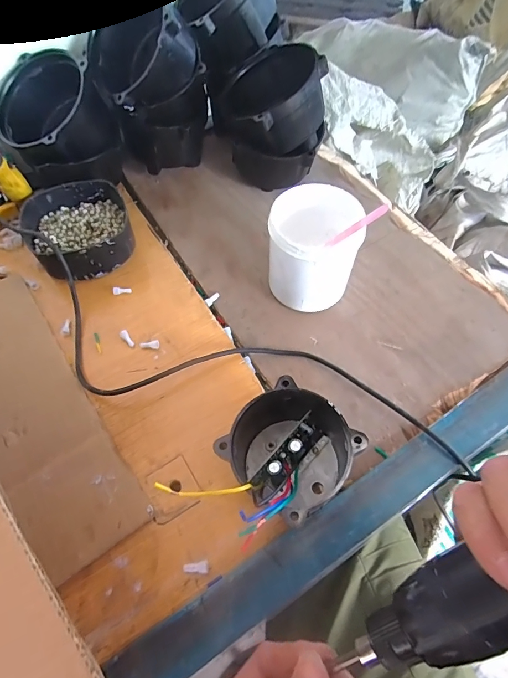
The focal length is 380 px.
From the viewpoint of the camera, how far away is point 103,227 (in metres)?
0.475

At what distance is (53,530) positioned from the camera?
0.317 metres

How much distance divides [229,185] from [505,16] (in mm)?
1388

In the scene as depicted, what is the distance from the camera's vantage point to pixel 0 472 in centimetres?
33.6

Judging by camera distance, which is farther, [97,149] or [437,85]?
[437,85]

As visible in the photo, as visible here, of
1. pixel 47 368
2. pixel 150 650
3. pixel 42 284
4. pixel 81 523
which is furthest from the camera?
pixel 42 284

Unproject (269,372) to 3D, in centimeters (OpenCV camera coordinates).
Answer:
(1.7, 3.6, 40.5)

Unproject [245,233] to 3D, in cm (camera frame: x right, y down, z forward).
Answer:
(-1.1, -14.1, 50.4)

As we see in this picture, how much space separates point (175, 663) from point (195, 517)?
9.7 centimetres

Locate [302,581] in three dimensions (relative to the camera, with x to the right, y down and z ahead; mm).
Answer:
(38, 192, 299)

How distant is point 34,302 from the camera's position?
447 mm

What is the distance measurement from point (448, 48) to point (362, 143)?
2.859ft

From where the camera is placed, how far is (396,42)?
1.323 meters

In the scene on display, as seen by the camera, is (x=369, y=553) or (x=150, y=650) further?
(x=369, y=553)

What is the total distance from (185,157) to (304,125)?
177 mm

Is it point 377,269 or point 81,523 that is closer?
point 81,523

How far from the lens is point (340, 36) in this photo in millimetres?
1424

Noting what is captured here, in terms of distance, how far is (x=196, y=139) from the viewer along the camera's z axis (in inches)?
21.43

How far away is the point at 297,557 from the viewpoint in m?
0.307

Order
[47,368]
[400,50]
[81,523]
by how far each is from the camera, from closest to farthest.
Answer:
1. [81,523]
2. [47,368]
3. [400,50]

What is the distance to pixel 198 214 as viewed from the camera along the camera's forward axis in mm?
527

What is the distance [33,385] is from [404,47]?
158.4 centimetres

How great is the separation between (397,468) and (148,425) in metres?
0.239
